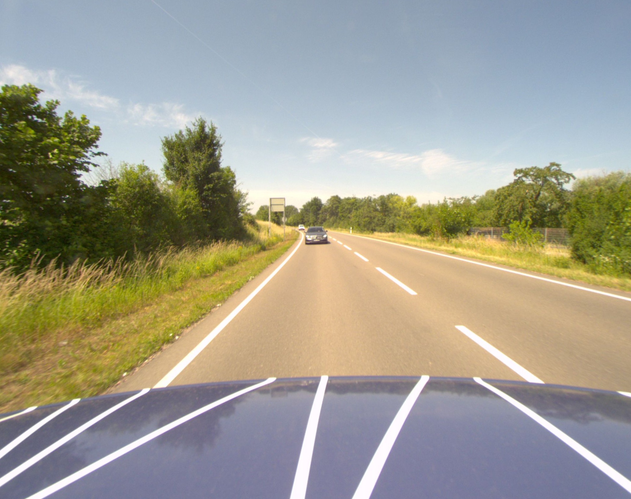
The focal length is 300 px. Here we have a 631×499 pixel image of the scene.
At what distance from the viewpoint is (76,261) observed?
7.28 meters

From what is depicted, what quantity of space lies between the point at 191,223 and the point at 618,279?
54.5 ft

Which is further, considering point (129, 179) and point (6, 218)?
point (129, 179)

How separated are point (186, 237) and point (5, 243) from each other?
9.09 metres

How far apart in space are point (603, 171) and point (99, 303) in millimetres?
69686

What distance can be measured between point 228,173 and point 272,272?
1354 centimetres

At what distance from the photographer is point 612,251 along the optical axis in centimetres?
865

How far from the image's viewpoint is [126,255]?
10319mm

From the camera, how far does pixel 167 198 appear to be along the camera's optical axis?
43.9 feet

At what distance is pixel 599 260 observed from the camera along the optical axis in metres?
8.86

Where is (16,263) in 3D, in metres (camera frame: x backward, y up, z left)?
(-5.99, -0.24, 5.77)

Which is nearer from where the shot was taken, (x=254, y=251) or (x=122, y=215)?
(x=122, y=215)

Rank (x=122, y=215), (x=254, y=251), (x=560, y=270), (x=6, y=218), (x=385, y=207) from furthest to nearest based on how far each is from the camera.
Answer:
(x=385, y=207) > (x=254, y=251) > (x=122, y=215) > (x=560, y=270) > (x=6, y=218)

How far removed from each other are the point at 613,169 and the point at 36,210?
71940 millimetres

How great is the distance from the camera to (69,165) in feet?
24.4

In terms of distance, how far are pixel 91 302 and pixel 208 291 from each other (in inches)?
104

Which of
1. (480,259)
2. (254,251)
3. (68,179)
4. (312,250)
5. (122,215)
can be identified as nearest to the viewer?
(68,179)

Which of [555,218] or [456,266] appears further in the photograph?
[555,218]

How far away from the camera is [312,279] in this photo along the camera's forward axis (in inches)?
369

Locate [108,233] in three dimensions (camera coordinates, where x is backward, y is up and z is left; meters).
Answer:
(-8.96, 0.50, 6.07)

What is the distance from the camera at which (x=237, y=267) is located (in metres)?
13.3

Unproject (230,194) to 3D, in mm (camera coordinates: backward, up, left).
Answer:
(-21435, 4002, 6105)

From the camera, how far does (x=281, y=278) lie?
9.76 m
